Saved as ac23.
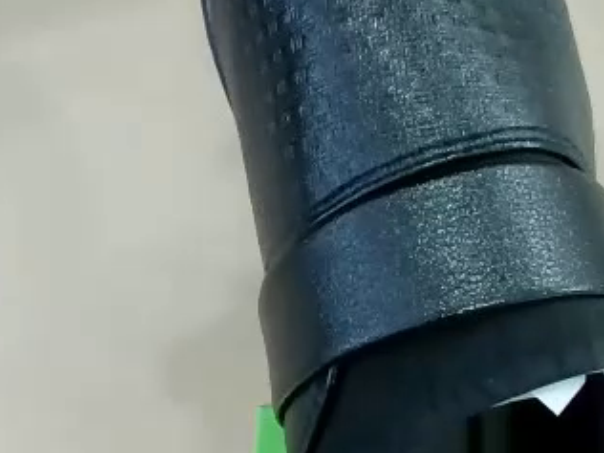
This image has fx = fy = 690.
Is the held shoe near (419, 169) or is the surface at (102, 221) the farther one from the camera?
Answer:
The surface at (102, 221).
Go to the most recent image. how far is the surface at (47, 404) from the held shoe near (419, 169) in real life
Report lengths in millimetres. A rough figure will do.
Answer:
About 280 mm.
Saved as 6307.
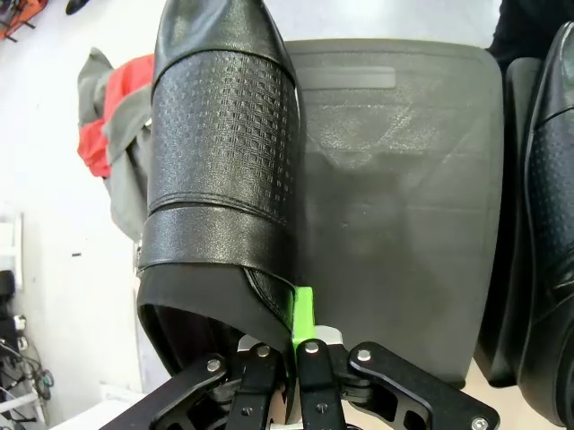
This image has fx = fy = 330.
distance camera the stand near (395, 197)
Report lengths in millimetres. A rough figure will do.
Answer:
About 203 mm.
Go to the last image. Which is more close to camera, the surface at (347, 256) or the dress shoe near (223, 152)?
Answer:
The dress shoe near (223, 152).
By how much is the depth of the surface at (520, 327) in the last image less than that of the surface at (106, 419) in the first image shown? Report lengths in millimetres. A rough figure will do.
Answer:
150 mm.
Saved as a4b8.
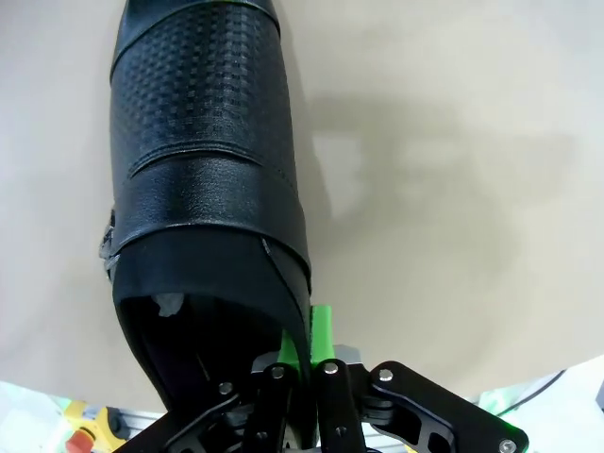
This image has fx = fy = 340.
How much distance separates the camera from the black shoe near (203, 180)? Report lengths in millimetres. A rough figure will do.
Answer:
About 94 mm.
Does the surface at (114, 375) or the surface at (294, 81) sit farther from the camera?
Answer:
The surface at (114, 375).
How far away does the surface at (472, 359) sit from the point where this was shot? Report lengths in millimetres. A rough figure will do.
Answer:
About 203 mm.
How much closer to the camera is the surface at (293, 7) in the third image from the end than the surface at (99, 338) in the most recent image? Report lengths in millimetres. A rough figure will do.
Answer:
96 mm.
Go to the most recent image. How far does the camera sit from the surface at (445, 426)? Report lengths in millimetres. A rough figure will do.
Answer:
About 74 mm.
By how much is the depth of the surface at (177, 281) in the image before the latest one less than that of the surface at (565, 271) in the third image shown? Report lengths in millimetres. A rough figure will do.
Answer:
78 mm.
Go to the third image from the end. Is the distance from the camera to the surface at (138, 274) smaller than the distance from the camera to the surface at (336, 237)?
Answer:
No.
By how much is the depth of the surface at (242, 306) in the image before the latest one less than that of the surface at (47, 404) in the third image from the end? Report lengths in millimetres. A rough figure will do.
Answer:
217 mm.
